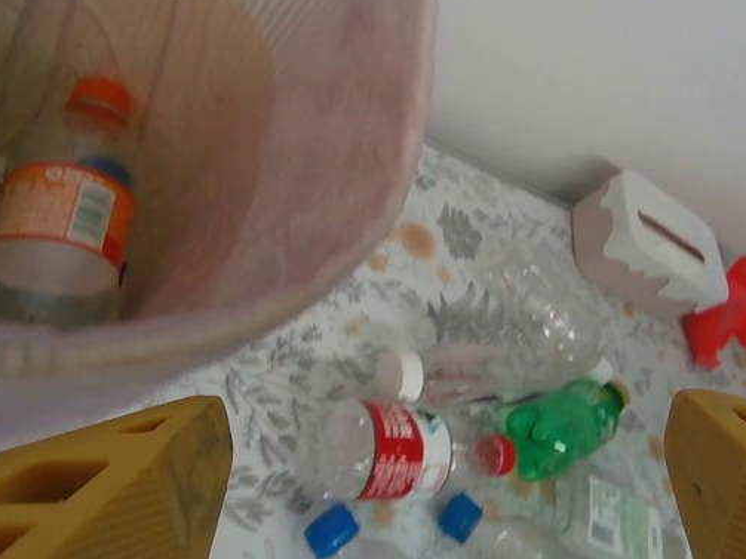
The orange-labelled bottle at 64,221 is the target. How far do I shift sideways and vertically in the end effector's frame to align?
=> Left: 17.1 cm, then down: 4.7 cm.
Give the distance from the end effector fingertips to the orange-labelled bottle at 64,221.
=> Roughly 24.0 cm.
